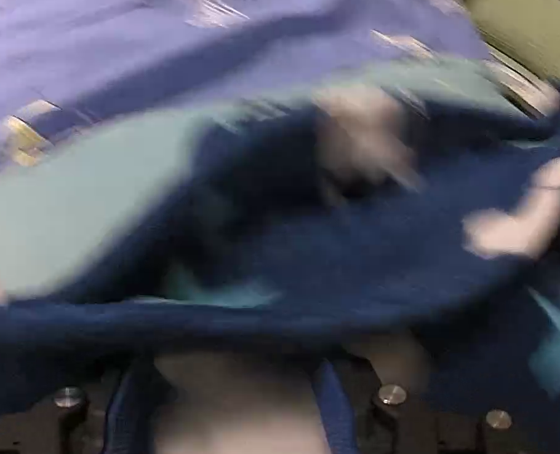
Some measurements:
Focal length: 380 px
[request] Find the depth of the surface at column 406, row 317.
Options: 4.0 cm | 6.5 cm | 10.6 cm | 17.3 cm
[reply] 10.6 cm
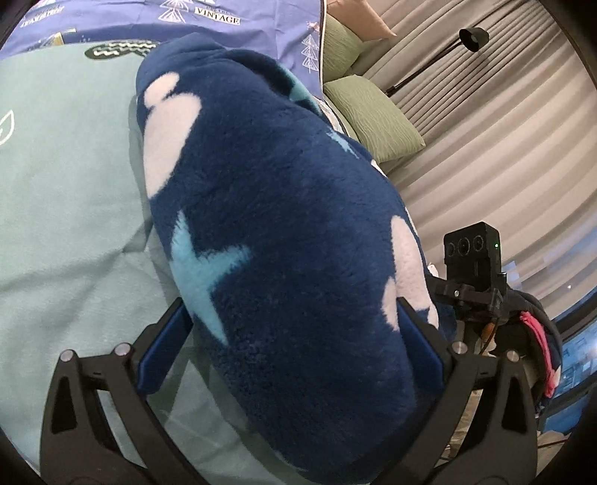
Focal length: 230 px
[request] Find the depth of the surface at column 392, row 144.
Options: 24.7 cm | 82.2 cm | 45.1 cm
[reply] 82.2 cm
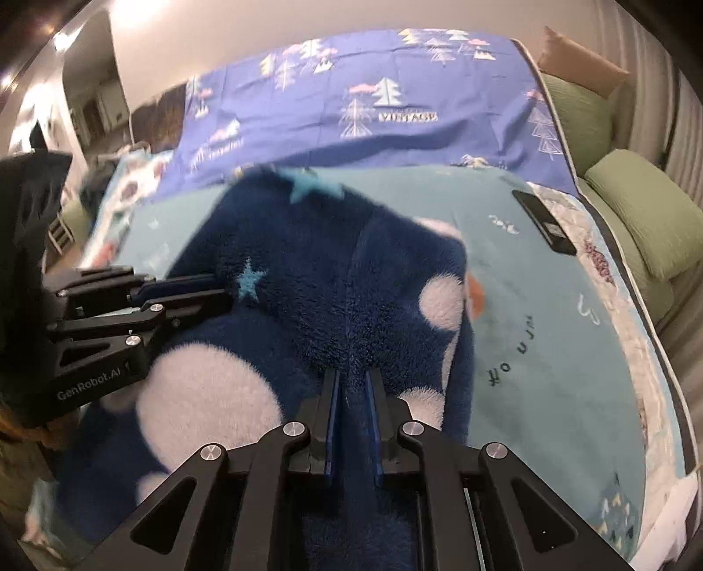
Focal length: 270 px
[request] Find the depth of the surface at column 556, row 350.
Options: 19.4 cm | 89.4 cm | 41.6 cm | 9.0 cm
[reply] 19.4 cm
